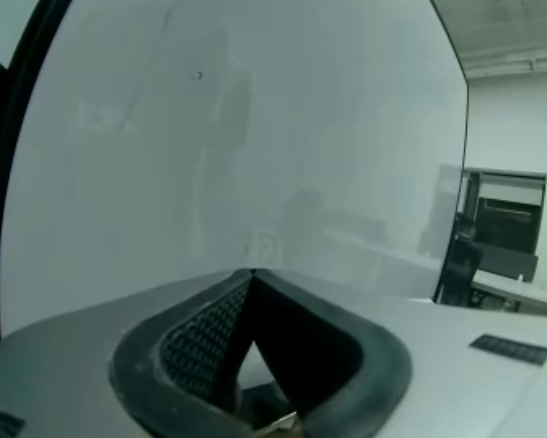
The actual distance between point x=448, y=41 and point x=344, y=235 is close to 70 cm.
Measured point to point, point x=394, y=191 and point x=326, y=31 are 27 cm apart.
Out of point x=326, y=31 and point x=448, y=41, closest to the camera is point x=326, y=31.
In camera coordinates, point x=65, y=258 has a depth of 13 cm.
Measured point to point, point x=65, y=258 and point x=456, y=4 are 283 cm apart.
The camera sees point x=394, y=191 at a depth of 39 cm.
